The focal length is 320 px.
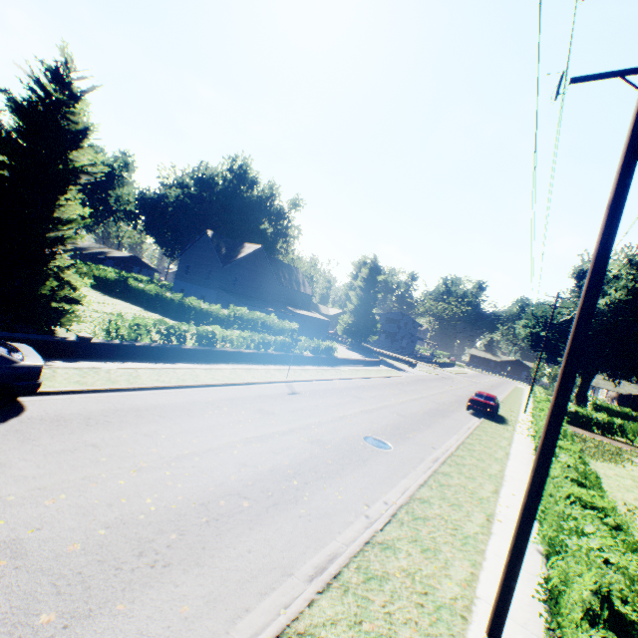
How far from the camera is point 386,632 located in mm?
4535

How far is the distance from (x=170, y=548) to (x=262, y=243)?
175 ft

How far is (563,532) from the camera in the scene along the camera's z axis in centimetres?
577

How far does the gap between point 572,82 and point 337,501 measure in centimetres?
937

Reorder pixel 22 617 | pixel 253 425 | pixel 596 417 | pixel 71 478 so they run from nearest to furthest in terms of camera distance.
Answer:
pixel 22 617 < pixel 71 478 < pixel 253 425 < pixel 596 417

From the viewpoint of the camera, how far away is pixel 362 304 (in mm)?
53562

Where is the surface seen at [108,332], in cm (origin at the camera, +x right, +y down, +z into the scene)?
(-943, 60, 1427)

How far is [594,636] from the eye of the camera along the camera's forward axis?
3408 millimetres

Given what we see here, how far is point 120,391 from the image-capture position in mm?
10656

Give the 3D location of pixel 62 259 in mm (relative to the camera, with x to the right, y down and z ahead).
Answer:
(-10543, -2436, 13102)

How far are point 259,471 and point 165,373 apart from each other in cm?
749

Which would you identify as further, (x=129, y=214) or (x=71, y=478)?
(x=129, y=214)

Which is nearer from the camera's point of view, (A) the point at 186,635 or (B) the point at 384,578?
(A) the point at 186,635

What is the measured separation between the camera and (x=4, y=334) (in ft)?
35.0

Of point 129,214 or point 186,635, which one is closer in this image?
point 186,635

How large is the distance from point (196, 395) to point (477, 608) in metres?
10.2

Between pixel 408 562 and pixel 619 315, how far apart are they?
4628 centimetres

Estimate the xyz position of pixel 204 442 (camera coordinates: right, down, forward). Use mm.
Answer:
(-3131, 3377, 8750)

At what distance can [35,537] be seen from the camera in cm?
464

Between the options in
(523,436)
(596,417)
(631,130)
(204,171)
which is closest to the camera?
(631,130)

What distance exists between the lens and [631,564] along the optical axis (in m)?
4.95

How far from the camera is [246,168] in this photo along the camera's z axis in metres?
59.5

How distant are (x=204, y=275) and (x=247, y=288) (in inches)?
232
